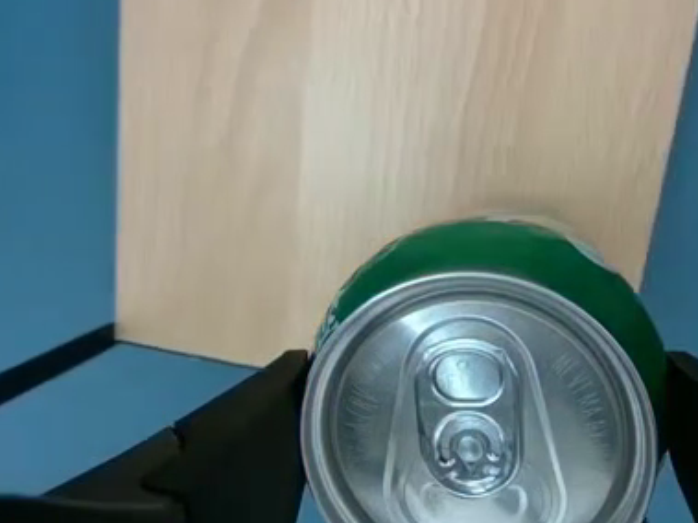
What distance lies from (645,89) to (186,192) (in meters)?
0.163

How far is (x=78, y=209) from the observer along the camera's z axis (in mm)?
296

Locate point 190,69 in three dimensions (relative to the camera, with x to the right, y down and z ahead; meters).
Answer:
(-0.054, -0.067, 0.218)

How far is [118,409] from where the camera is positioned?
0.315m

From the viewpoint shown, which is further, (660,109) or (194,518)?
(660,109)

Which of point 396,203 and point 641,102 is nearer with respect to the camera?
point 641,102

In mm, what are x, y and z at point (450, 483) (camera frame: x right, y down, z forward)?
(15, 33, 87)

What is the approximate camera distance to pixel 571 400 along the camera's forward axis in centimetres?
8.2

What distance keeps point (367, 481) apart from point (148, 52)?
0.600ft

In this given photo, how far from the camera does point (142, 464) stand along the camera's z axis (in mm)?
68

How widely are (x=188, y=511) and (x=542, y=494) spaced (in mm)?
50

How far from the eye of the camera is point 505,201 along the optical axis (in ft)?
0.651

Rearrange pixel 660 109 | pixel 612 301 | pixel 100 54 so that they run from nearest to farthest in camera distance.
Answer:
pixel 612 301 < pixel 660 109 < pixel 100 54

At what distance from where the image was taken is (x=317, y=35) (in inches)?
8.00

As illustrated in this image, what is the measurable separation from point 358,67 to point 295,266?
0.074 metres

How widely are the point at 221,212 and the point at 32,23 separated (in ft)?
0.447

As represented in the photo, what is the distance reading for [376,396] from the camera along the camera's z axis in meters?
0.089

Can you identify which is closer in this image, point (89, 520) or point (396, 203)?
point (89, 520)

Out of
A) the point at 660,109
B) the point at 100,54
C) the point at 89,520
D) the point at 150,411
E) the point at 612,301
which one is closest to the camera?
the point at 89,520

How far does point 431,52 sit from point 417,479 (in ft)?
0.482

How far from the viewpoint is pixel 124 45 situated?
8.75 inches

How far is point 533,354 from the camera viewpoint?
8.2 centimetres

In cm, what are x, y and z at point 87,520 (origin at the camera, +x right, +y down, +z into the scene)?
(-2.0, 2.1, 5.0)
